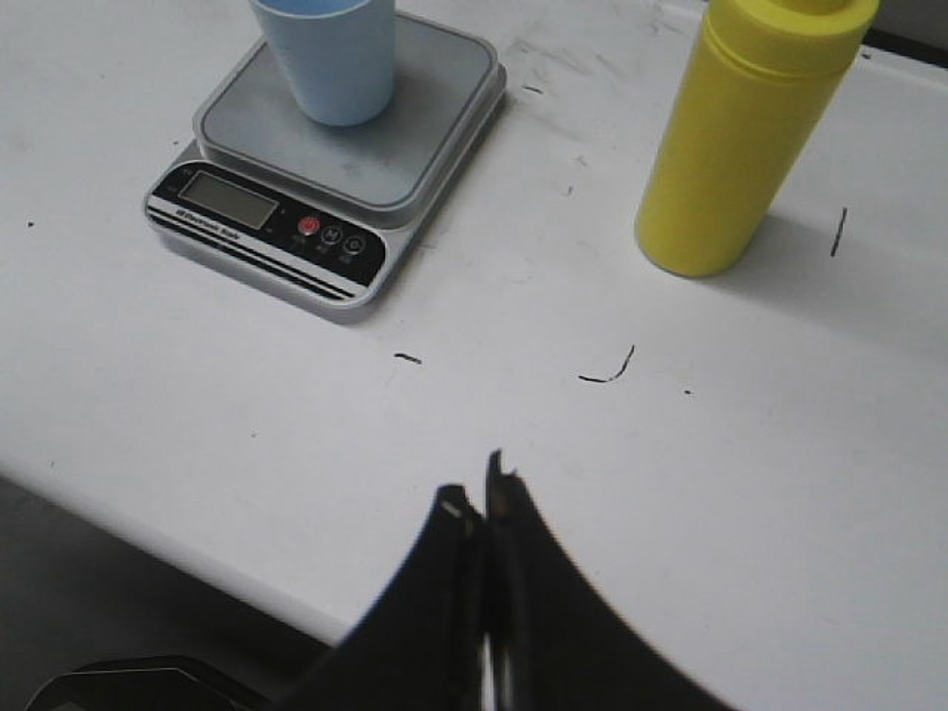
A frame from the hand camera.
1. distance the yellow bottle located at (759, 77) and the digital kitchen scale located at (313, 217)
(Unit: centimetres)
approximately 23.6 cm
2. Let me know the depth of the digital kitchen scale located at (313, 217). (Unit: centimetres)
approximately 40.6 cm
